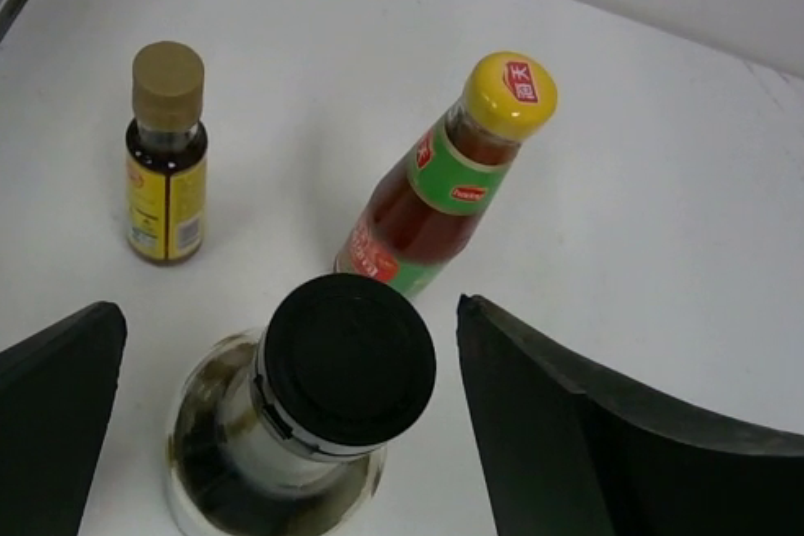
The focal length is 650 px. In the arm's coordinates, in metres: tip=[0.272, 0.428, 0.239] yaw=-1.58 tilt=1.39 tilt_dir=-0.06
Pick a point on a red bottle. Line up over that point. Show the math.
Red bottle: pixel (427, 206)
Where the gripper would land: (289, 315)
Error right in the picture ≈ 0.077 m
Error up in the picture ≈ 0.089 m
Picture right, in the arm's axes = (cos(yaw), sin(yaw)) = (cos(-1.58), sin(-1.58)) = (-0.009, -1.000)
Picture up, in the arm's axes = (-sin(yaw), cos(yaw)) = (1.000, -0.009)
Move = error right × picture right + error up × picture up = 0.077 × (-0.009, -1.000) + 0.089 × (1.000, -0.009) = (0.088, -0.078) m
Goal = tip + move = (0.272, 0.428) + (0.088, -0.078) = (0.360, 0.350) m
Length of the move = √(0.088² + (-0.078)²) = 0.118 m
Lined up already (within 0.02 m)? 0.118 ≥ 0.02, so no
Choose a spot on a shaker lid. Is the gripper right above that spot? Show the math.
Shaker lid: pixel (347, 350)
Where the gripper would land: (289, 315)
Error right in the picture ≈ 0.004 m
Error up in the picture ≈ -0.019 m
Picture right, in the arm's axes = (cos(yaw), sin(yaw)) = (cos(-1.58), sin(-1.58)) = (-0.009, -1.000)
Picture up, in the arm's axes = (-sin(yaw), cos(yaw)) = (1.000, -0.009)
Move = error right × picture right + error up × picture up = 0.004 × (-0.009, -1.000) + (-0.019) × (1.000, -0.009) = (-0.019, -0.004) m
Goal = tip + move = (0.272, 0.428) + (-0.019, -0.004) = (0.253, 0.424) m
Length of the move = √((-0.019)² + (-0.004)²) = 0.019 m
Lined up (within 0.02 m)? 0.019 < 0.02, so yes
